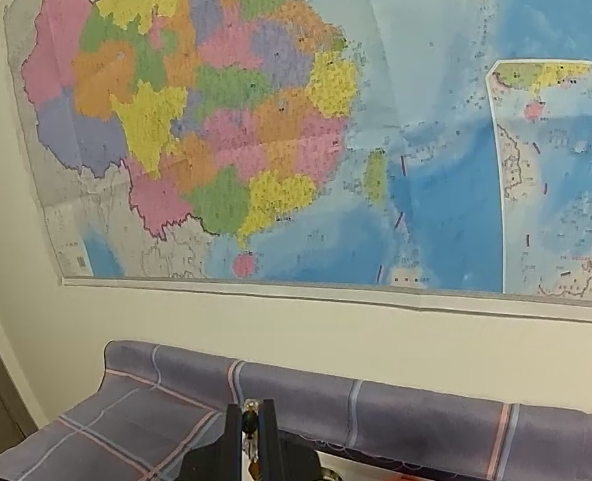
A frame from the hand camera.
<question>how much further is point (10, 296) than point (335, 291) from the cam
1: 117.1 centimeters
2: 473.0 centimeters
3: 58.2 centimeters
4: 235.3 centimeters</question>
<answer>3</answer>
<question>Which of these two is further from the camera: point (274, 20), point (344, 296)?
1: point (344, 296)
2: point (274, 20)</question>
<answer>1</answer>
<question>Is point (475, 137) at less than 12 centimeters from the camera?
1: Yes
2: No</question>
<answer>2</answer>
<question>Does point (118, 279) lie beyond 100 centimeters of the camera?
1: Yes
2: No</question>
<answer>2</answer>
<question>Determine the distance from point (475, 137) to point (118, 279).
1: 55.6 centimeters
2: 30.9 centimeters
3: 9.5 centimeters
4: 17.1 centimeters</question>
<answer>1</answer>
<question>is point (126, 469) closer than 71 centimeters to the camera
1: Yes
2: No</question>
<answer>1</answer>
